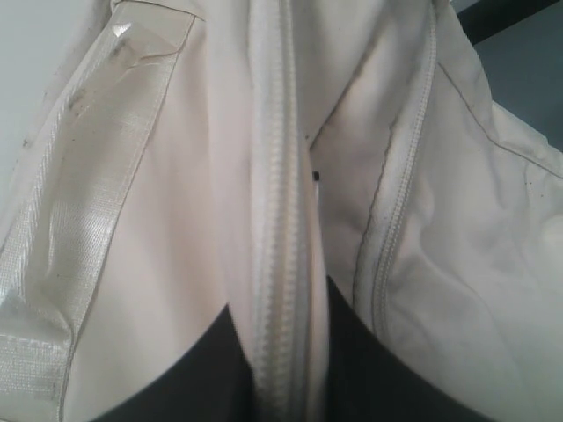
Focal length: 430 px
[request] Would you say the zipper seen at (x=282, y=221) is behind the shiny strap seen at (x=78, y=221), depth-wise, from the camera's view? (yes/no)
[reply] No
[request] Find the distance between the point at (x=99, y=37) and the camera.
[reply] 22.6 cm
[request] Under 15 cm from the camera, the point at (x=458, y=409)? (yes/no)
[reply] Yes
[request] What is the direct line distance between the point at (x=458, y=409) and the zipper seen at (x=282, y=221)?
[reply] 4.6 cm
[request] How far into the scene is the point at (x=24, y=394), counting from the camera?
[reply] 16.6 cm
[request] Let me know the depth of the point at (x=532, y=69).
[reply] 113.1 cm
